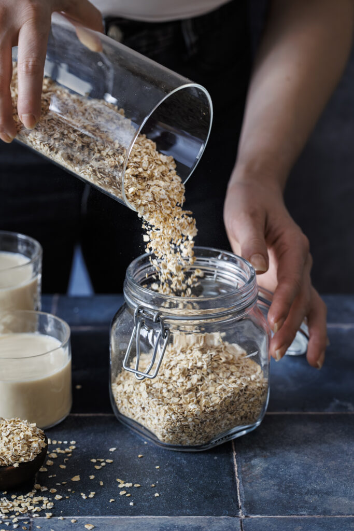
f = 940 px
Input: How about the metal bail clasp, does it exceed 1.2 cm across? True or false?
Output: True.
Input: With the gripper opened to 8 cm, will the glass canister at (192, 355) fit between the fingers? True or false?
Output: False.
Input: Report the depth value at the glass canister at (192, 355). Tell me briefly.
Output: Approximately 65.7 cm.
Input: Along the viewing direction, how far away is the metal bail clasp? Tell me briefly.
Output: Depth: 66.1 cm.
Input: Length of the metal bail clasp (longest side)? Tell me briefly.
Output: I make the metal bail clasp about 4.5 cm.
